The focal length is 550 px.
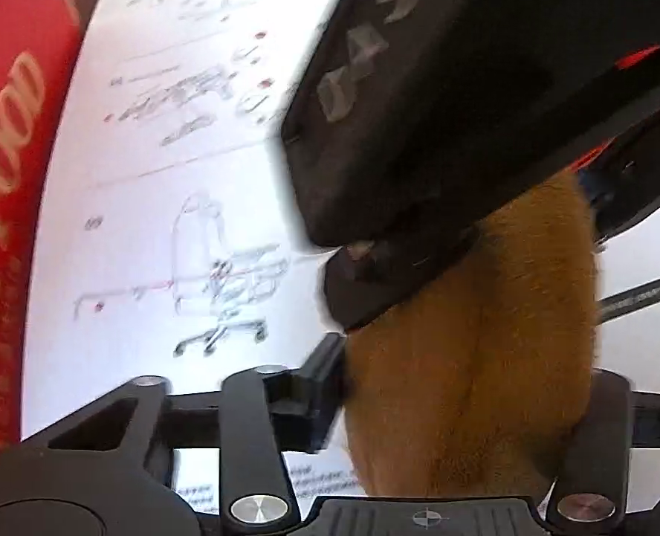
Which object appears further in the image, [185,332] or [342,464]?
[185,332]

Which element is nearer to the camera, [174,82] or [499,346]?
[499,346]

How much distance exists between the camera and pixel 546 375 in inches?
3.33

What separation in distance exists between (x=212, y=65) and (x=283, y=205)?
0.345ft

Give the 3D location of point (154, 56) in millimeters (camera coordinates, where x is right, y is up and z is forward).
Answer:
(-100, 112, 280)

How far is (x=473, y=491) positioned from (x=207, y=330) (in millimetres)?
116

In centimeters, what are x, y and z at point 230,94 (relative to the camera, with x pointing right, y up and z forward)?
(-4.9, 8.0, 25.2)

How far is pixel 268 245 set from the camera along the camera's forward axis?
0.202 m

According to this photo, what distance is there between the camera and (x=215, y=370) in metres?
0.179

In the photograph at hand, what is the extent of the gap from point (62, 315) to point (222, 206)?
0.078 m

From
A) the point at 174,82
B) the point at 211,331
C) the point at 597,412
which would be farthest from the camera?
the point at 174,82

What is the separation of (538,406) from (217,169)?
174 mm

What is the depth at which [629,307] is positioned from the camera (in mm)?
164

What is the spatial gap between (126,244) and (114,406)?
133 millimetres

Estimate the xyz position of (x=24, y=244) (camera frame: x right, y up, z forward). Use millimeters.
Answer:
(-131, 7, 211)

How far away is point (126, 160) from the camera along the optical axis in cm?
23.8

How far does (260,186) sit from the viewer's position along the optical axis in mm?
217

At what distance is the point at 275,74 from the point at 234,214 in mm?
83

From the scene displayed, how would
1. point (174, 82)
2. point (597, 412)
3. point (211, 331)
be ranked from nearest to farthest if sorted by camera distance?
point (597, 412) < point (211, 331) < point (174, 82)

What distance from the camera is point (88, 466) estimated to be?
0.072m

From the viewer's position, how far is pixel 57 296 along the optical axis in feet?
0.668

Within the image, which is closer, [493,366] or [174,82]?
[493,366]

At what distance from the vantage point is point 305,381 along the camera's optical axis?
0.111m
